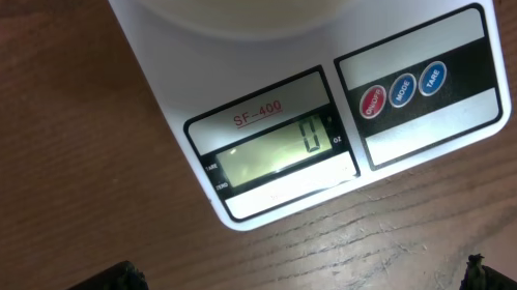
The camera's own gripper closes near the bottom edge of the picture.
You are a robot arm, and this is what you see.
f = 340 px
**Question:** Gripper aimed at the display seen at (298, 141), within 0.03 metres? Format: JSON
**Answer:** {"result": true}

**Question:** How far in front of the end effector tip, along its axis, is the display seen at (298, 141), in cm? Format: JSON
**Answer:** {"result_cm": 7.6}

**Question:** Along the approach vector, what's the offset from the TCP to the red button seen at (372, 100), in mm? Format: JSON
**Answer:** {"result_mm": 80}

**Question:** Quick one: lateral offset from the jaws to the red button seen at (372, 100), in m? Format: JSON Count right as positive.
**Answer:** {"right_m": 0.031}

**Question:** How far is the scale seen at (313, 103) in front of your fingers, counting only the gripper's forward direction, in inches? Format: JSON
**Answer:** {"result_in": 3.1}

